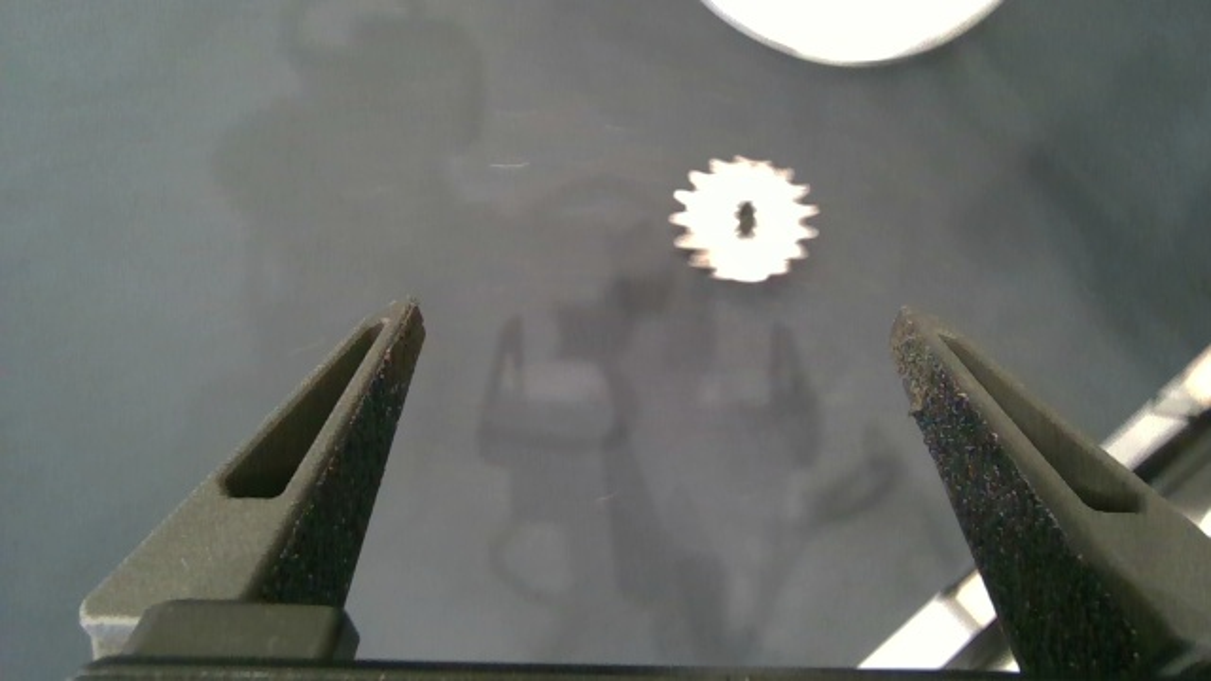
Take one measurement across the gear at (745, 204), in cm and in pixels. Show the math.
Actual size: about 4.3 cm
Endpoints: (736, 281), (751, 160)
Apparent size = sqrt((751 - 736)^2 + (281 - 160)^2) = 122 px
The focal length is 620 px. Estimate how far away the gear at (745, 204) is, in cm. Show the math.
Distance from the camera = focal length * actual size / apparent size = 620 * 4.3 / 122 = 21.9 cm
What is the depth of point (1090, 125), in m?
0.238
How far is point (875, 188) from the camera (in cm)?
23.8
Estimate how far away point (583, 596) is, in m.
0.251
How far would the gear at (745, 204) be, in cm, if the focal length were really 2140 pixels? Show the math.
Distance from the camera = focal length * actual size / apparent size = 2140 * 4.3 / 122 = 75.4 cm
